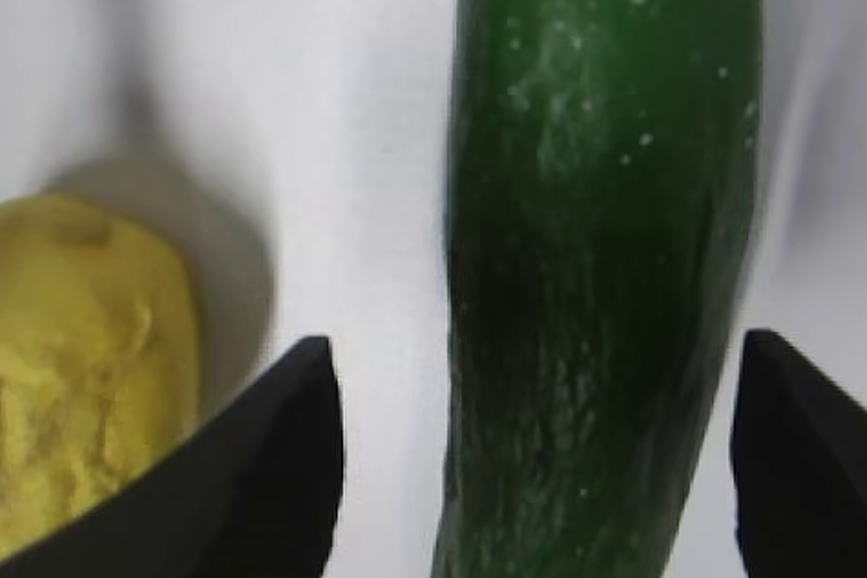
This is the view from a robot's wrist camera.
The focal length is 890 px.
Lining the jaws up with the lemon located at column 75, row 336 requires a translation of 6.4 centimeters to the left and 0.4 centimeters up.
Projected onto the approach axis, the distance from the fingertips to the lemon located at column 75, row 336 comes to 1.0 centimeters.
